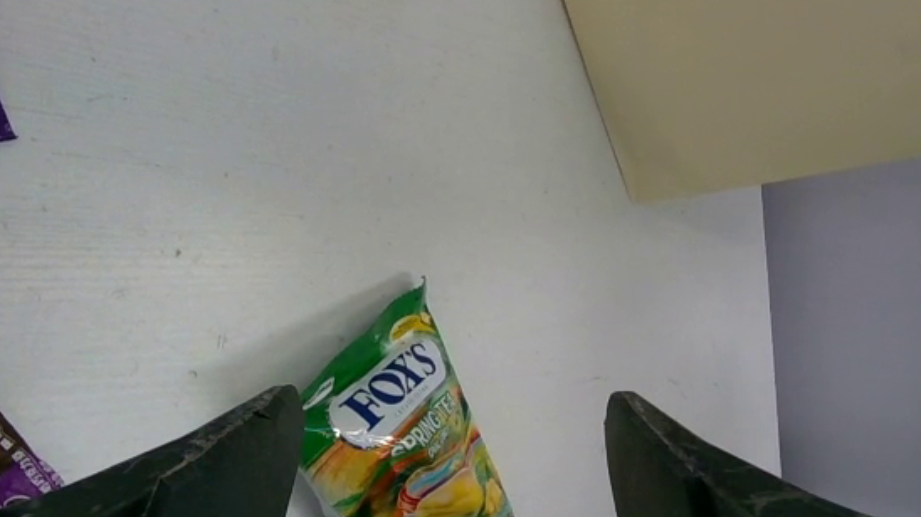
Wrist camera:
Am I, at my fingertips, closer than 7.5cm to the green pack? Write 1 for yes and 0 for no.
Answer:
0
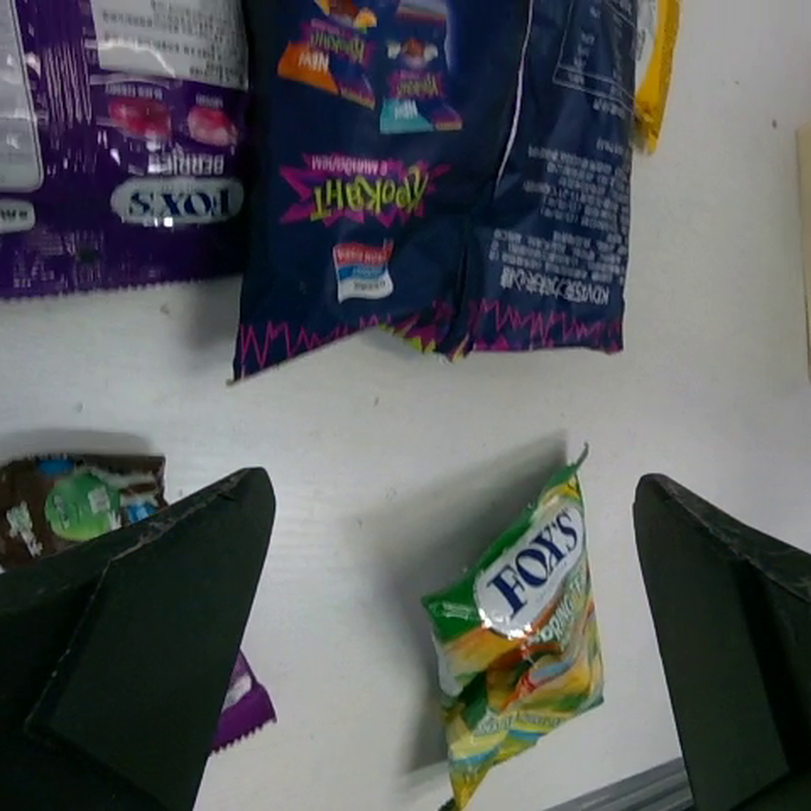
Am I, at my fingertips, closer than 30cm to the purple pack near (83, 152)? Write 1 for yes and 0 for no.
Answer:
1
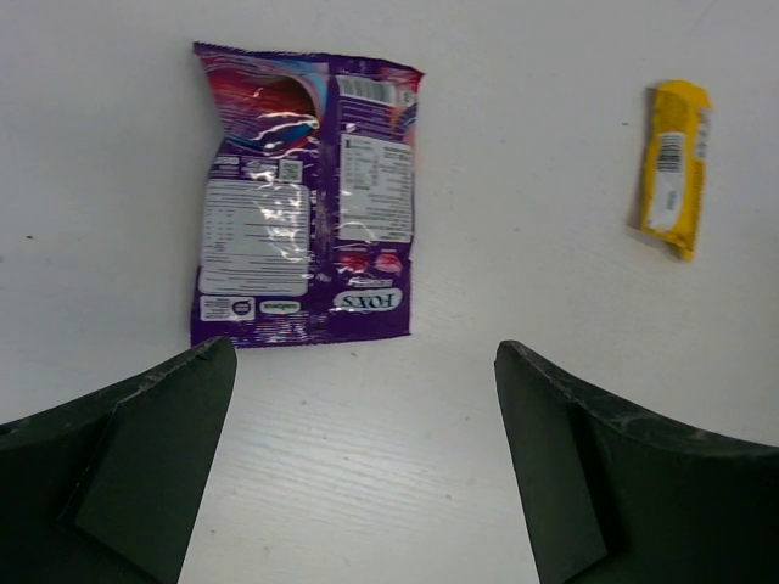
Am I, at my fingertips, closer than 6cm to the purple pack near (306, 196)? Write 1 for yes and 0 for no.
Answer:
0
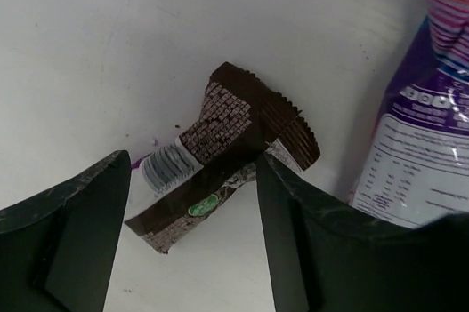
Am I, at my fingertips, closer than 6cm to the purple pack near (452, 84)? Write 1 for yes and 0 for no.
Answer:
0
